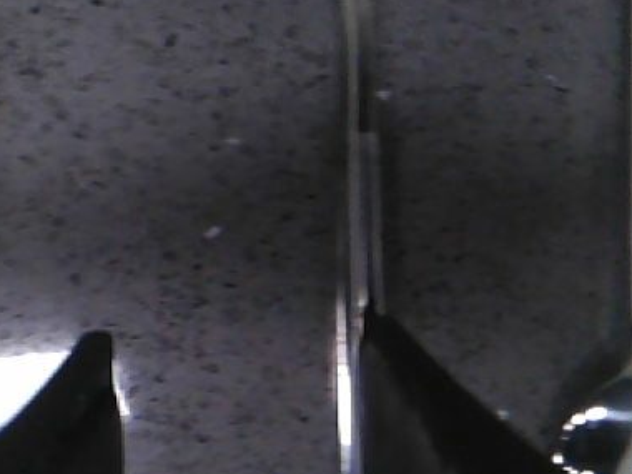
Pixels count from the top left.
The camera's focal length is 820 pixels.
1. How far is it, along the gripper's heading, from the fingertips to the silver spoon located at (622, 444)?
Approximately 8.1cm
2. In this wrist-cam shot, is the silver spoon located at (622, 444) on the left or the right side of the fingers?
Right
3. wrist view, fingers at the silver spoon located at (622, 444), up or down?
Down
